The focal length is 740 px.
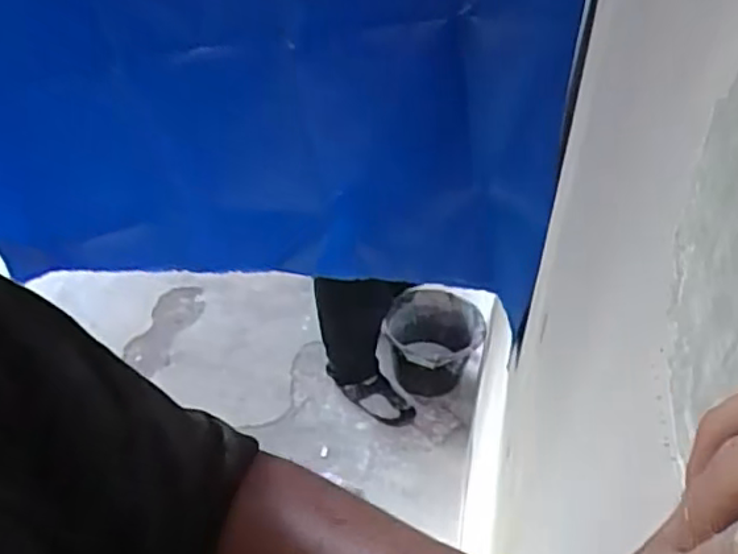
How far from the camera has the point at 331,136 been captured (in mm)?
1031

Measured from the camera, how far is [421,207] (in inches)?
41.80

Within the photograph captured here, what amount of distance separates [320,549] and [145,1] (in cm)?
89.0

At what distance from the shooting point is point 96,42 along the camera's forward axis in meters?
1.040

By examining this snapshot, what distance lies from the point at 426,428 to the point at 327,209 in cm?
95.4

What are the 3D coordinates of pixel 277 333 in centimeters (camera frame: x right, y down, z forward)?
(-25.7, 15.7, 208.1)

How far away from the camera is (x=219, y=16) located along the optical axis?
100.7cm

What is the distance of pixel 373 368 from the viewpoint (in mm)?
1879

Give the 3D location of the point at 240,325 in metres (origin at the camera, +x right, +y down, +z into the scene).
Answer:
(-0.367, 0.138, 2.124)

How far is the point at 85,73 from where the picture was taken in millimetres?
1062

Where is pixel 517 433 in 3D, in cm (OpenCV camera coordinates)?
(20.2, 21.3, 100.0)

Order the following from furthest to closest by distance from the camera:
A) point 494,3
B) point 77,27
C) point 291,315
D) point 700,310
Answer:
point 291,315, point 77,27, point 494,3, point 700,310

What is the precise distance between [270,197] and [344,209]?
4.47 inches

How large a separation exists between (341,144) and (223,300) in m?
1.226

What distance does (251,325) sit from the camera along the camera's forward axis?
2107mm

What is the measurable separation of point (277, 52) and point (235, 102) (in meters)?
0.103

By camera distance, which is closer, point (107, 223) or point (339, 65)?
point (339, 65)

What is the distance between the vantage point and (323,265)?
112.9 cm

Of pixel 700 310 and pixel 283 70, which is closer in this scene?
pixel 700 310

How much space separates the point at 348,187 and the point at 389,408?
95.9 cm

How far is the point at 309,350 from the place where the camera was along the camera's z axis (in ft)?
6.595

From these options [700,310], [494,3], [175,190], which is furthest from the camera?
[175,190]
